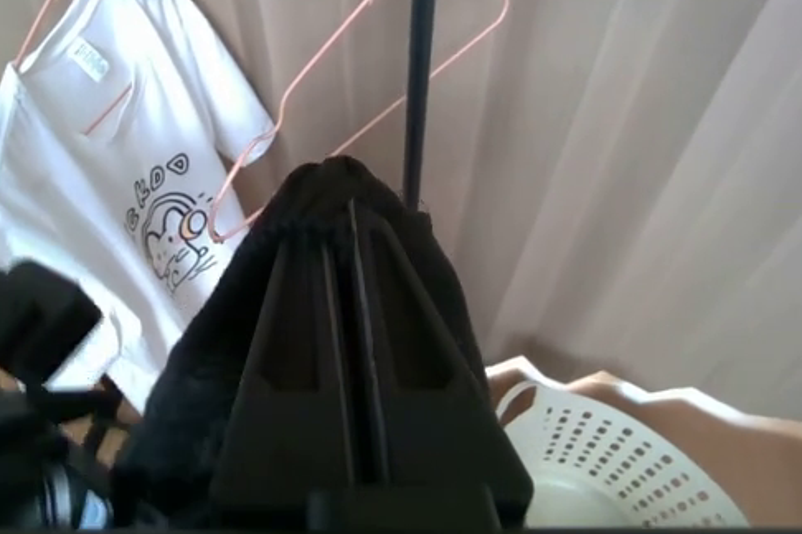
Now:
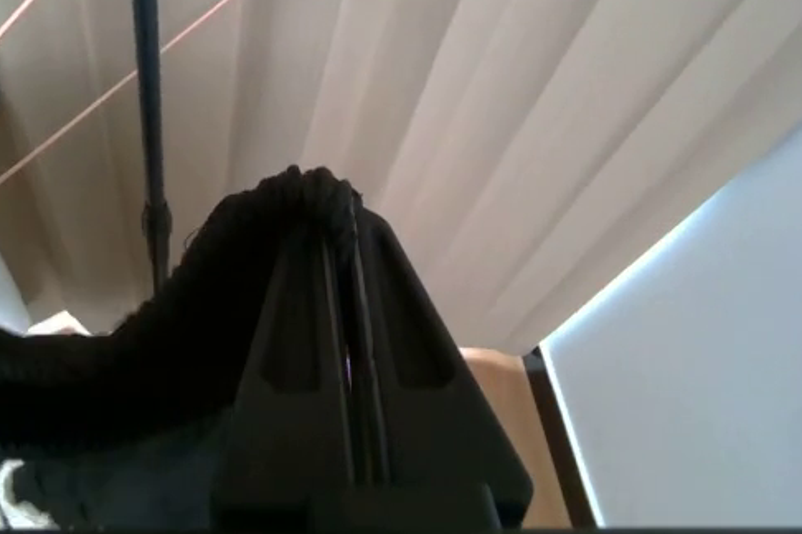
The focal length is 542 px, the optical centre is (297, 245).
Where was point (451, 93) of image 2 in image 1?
[747, 107]
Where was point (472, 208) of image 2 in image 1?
[771, 242]
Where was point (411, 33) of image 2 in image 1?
[695, 44]
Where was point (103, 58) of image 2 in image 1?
[358, 89]
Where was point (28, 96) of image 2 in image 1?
[297, 127]
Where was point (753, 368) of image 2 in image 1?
out of view
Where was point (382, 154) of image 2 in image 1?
[648, 177]
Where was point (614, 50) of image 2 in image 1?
out of view
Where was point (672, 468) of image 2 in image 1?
out of view
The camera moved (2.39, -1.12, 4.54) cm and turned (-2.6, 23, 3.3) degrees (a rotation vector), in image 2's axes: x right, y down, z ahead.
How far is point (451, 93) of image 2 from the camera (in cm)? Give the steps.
Same point in image 1: (747, 107)
Lens distortion: small
Corrected for the turn = (747, 107) rotated by (2.6, -23, -3.3) degrees = (456, 95)
Parallax in x = 456 - 451 = 5 px, too small to triangulate
Estimated depth ≈ 81.2 cm
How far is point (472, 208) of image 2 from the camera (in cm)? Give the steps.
Same point in image 1: (771, 242)
Lens distortion: small
Corrected for the turn = (771, 242) rotated by (2.6, -23, -3.3) degrees = (474, 204)
Parallax in y = 204 - 208 = -4 px, too small to triangulate
Estimated depth ≈ 102.9 cm
